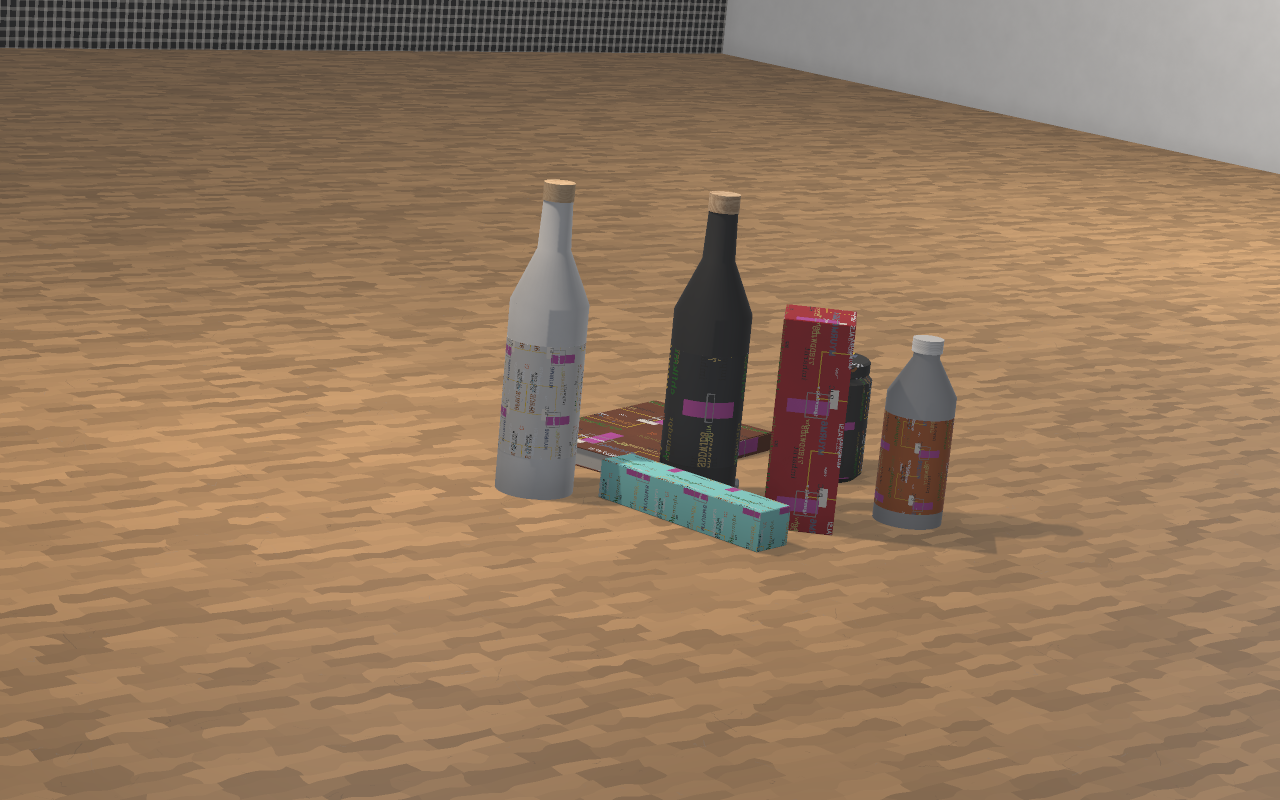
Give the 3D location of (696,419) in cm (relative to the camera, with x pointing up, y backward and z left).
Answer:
(-1.9, -243.3, -5.4)

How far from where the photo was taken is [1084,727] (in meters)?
1.96

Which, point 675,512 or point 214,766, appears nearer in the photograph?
point 214,766

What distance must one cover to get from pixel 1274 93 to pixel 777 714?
3682 millimetres

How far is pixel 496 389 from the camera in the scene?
2.84 m

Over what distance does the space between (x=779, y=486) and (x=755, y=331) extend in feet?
2.94

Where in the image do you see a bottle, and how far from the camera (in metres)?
(916, 441), 2.428 metres

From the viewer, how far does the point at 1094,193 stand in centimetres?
476.9

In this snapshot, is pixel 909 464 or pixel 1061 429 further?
pixel 1061 429

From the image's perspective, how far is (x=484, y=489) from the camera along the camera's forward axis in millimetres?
2447

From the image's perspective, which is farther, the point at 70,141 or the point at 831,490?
the point at 70,141

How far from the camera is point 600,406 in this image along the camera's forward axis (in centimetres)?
281.0

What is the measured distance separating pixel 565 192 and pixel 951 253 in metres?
1.70

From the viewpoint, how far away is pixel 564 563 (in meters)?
2.24

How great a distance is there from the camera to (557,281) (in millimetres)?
2390

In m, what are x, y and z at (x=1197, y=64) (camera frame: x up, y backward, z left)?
(0.718, -5.436, -1.193)

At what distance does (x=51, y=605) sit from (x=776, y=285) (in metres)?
1.74

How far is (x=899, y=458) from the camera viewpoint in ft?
8.00
